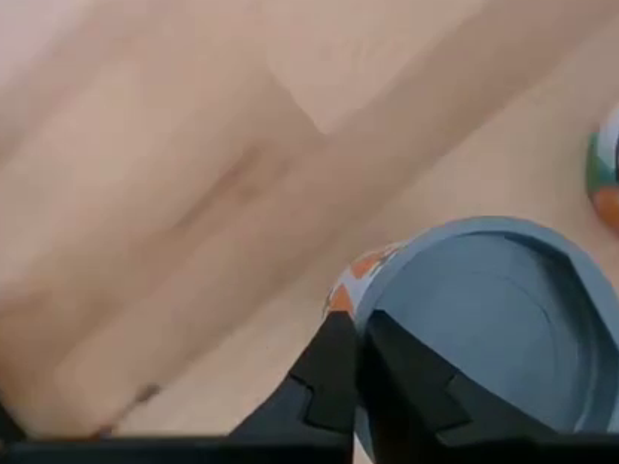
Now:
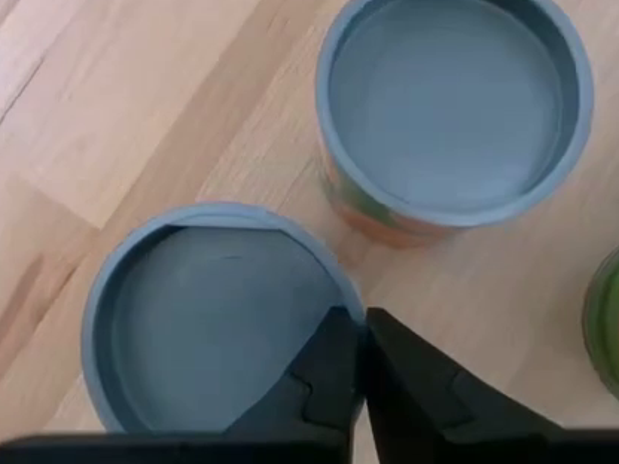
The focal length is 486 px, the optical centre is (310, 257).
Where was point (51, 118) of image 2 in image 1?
[305, 10]
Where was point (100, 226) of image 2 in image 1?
[324, 131]
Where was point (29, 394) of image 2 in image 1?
[219, 265]
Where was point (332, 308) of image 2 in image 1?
on the gripper
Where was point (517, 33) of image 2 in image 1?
out of view
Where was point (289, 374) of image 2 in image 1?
on the gripper
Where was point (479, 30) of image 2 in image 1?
out of view
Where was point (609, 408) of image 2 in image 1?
out of view
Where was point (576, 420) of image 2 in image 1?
out of view
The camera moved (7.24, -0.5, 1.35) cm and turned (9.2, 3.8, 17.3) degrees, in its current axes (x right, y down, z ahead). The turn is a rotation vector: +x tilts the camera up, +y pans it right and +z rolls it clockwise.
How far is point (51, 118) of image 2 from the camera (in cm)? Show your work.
Match in image 1: (305, 10)
Lens distortion: small
Without the rotation = (305, 10) rotated by (-9.2, -3.8, -17.3) degrees = (216, 115)
Shift in x = 216 - 51 = 165 px
Pixels from centre = 216 - 310 = -94 px
Depth = (focal length · move right - pixels from centre · move ahead) / shift = (486 · 7.24 - (-94) · 1.35) / 165 = (3518.64 - (-126.9)) / 165 = 3645.54 / 165 = 22.1 cm
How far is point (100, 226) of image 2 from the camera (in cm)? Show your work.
Match in image 1: (324, 131)
Lens distortion: small
Without the rotation = (324, 131) rotated by (-9.2, -3.8, -17.3) degrees = (267, 217)
Shift in x = 267 - 100 = 167 px
Pixels from centre = 267 - 310 = -43 px
Depth = (focal length · move right - pixels from centre · move ahead) / shift = (486 · 7.24 - (-43) · 1.35) / 167 = (3518.64 - (-58.05)) / 167 = 3576.69 / 167 = 21.4 cm
